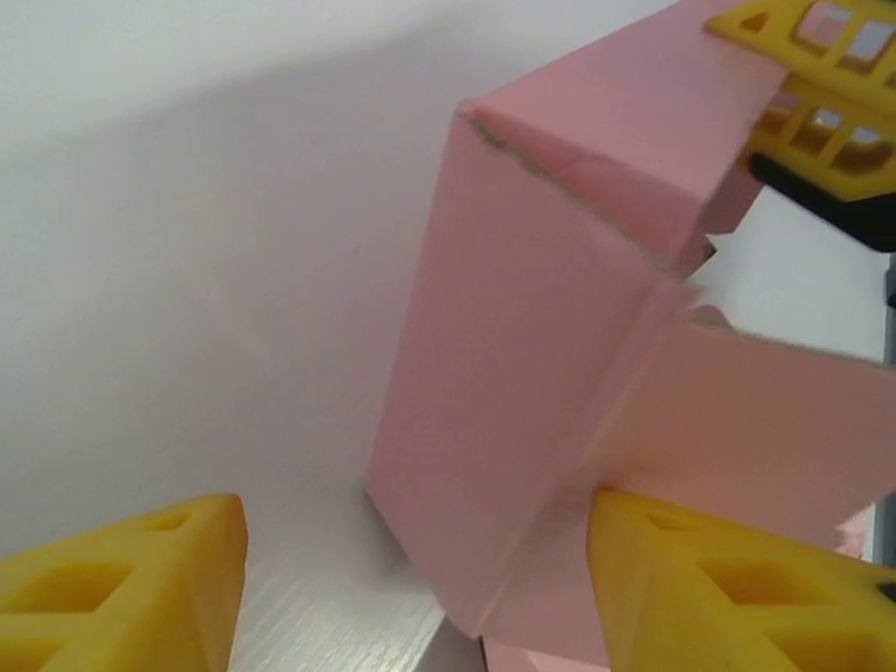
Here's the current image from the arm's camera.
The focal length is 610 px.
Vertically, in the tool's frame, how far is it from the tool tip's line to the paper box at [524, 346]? 0.029 m up
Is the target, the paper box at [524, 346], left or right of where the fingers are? right
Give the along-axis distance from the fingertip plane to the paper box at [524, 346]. 0.006 m
